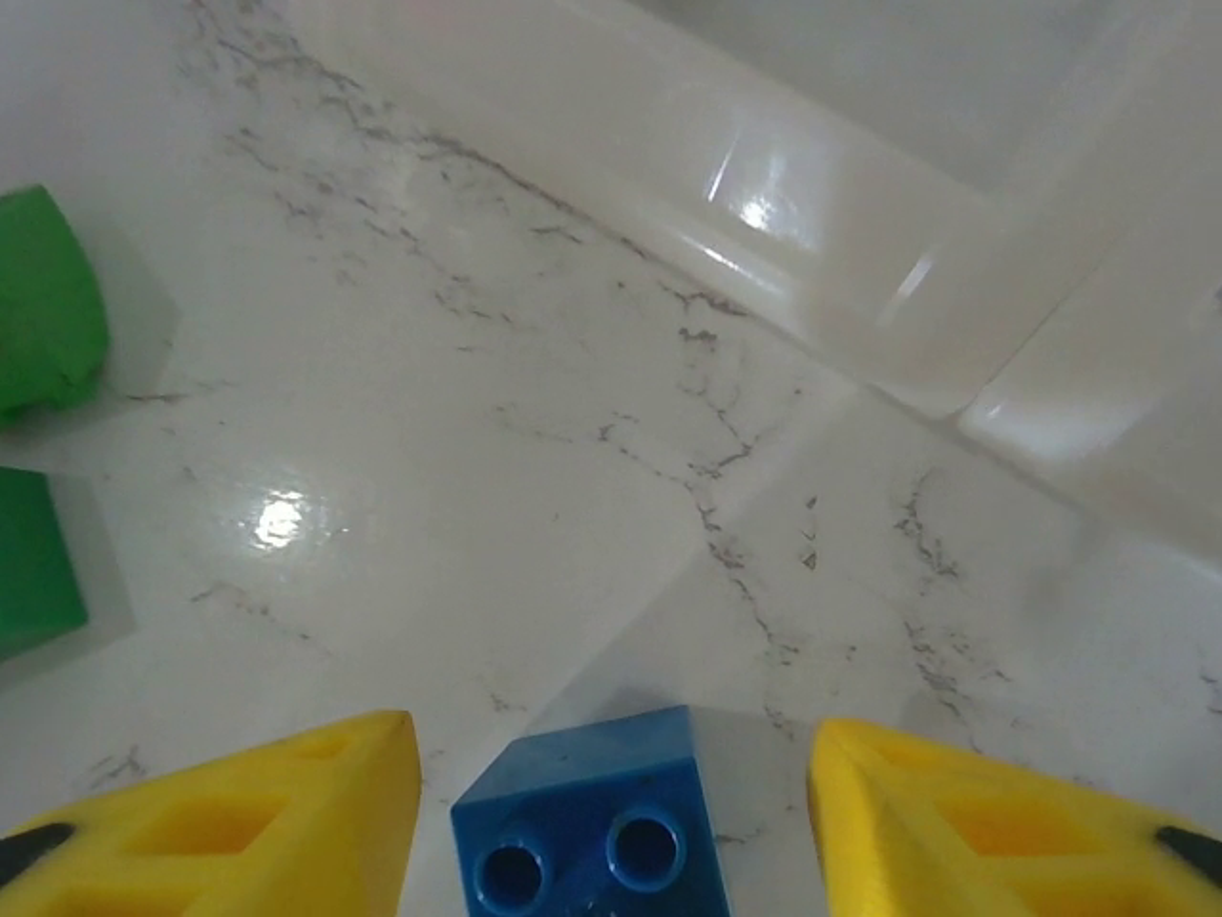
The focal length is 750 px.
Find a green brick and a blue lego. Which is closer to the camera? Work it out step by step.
Green brick: at (41, 597), depth ≈ 13.1 cm
Blue lego: at (583, 822), depth ≈ 9.0 cm
Depths: 9.0 < 13.1
Answer: blue lego
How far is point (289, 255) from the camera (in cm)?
14.7
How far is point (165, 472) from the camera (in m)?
0.143
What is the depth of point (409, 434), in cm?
14.0
